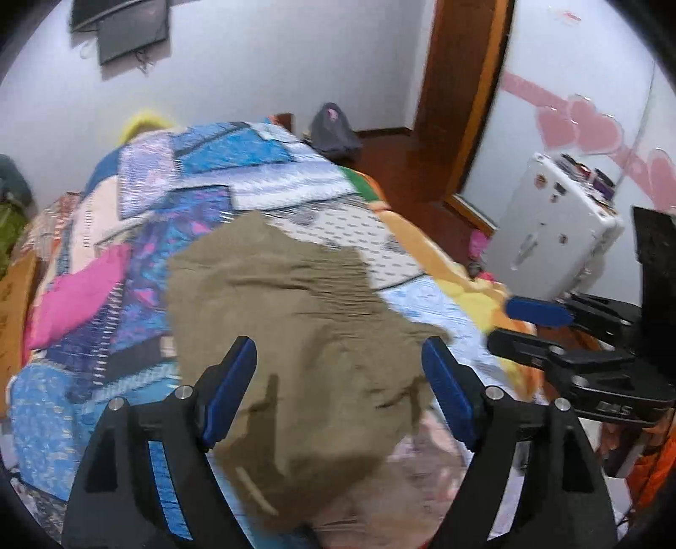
### Which one's further back, pixel column 484, row 399 or pixel column 224, row 166?
pixel column 224, row 166

### Can you tell how far pixel column 446, row 191 is from the camera? Give it in millimeters. Number only.
1343

### How far away does pixel column 129, row 323 sit from the point where this was shot? Give it in millimeters. Number only.
237

### how much farther is the white suitcase located at column 549, row 237 compared to the patchwork bedspread located at column 235, row 177
Give it in millimeters. Number only.
205

### How far off is pixel column 336, row 230 from whoever took this picture? Give it in millimeters. Number only.
413

### does pixel column 419, row 191 exceed 700 millimeters in distance from the camera
Reply YES or NO.
YES

### So how far away from us is pixel column 402, row 57 in this picture? Give it in millimeters. Number only.
1516

